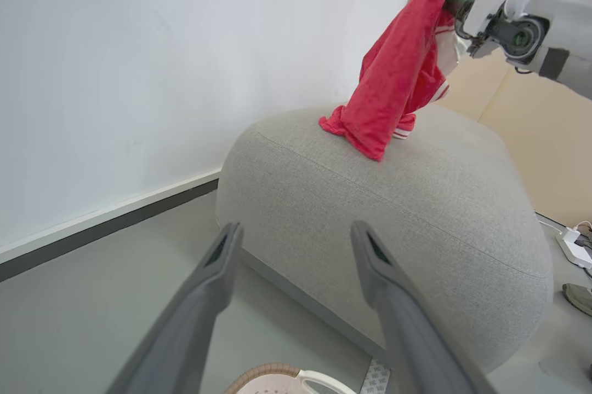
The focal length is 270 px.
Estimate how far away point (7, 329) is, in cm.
40.1
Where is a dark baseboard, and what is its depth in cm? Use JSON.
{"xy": [76, 240], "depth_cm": 52.4}
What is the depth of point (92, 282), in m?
0.51
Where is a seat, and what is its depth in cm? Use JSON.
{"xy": [421, 218], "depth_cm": 38.0}
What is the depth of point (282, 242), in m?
0.47
